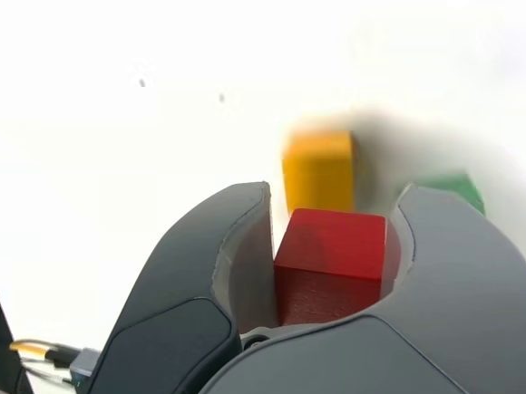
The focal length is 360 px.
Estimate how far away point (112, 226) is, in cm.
31.9
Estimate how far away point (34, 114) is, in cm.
27.7
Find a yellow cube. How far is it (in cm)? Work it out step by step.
Position in the image: (318, 158)
Opposite edges: (284, 172), (352, 171)
Span in the image = √((352 - 284)² + (172 - 171)²) = 68 px
Actual span ≈ 4.0 cm
Depth = focal length · actual span / span in the image = 360 · 4.0 / 68 = 21.2 cm
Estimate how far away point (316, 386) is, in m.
0.053
